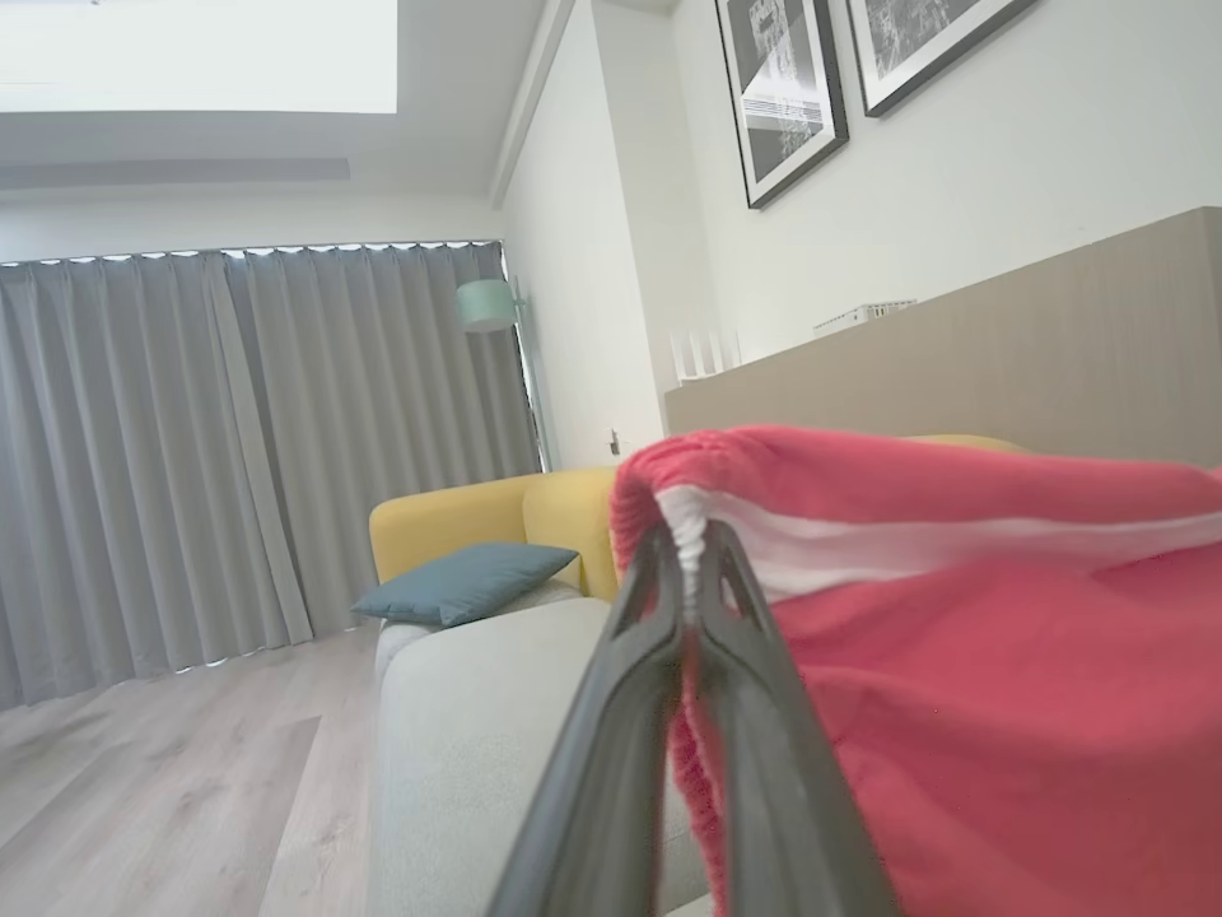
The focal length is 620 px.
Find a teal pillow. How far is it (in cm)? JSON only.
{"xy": [466, 583], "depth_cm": 168.4}
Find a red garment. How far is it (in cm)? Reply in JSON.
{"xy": [1077, 622], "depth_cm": 12.7}
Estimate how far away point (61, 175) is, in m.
2.667
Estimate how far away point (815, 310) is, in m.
1.650
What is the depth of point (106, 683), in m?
2.898
